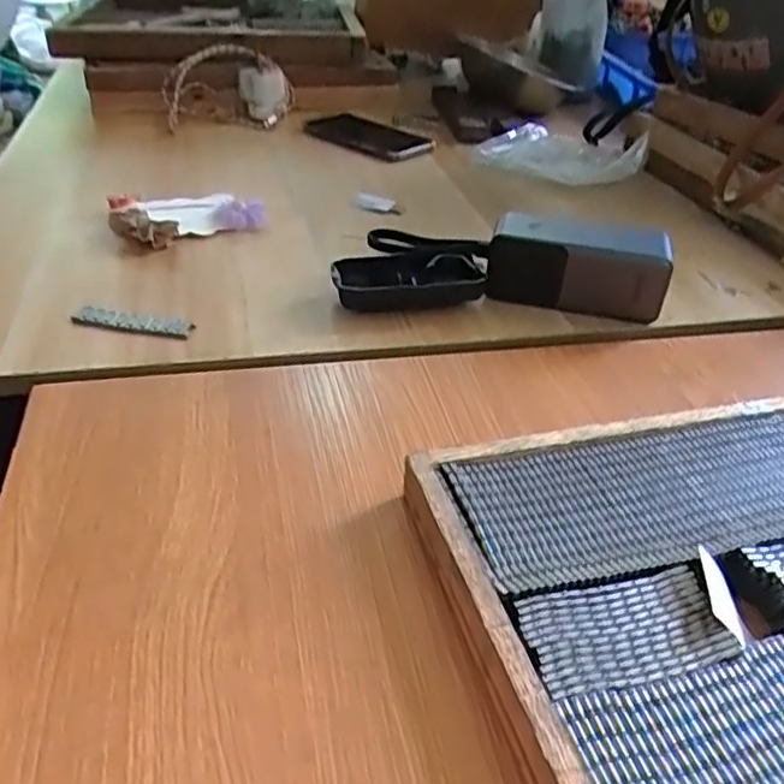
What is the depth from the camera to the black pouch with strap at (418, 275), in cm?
54.5
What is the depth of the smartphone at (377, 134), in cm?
86.2
